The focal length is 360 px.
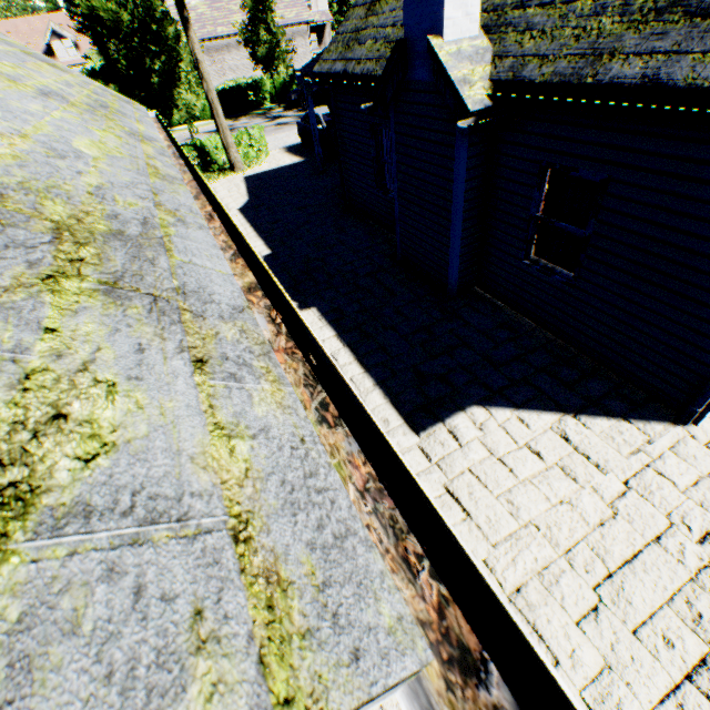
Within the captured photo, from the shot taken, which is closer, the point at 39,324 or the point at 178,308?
the point at 39,324

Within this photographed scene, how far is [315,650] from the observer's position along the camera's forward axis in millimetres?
536

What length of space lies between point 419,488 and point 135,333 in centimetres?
89

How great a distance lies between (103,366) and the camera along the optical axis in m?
0.82

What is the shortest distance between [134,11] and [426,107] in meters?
16.9

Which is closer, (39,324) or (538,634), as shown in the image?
(39,324)

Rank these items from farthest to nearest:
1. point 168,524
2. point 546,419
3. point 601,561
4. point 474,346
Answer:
1. point 474,346
2. point 546,419
3. point 601,561
4. point 168,524

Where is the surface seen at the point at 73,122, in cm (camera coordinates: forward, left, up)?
(302, 239, 198)

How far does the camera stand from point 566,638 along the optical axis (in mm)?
3209

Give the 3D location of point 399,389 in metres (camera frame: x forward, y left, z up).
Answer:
(5.59, -0.71, -0.55)

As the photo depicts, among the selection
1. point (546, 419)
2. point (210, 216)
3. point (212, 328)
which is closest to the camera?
point (212, 328)

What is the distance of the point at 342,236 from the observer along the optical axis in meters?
9.93

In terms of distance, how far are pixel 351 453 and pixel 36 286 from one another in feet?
3.30

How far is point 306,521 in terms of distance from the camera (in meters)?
0.72

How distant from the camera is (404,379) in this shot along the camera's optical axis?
5734mm

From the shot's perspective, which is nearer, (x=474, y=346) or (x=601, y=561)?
(x=601, y=561)

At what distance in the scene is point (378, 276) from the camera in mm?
8133

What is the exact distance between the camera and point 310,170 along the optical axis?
49.6ft

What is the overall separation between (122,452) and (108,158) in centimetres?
279

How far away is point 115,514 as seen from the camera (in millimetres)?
565

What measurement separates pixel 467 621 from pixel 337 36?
1210 centimetres

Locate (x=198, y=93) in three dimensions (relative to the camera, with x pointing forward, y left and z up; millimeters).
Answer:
(17219, 7614, 12672)

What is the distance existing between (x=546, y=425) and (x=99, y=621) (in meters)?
5.27
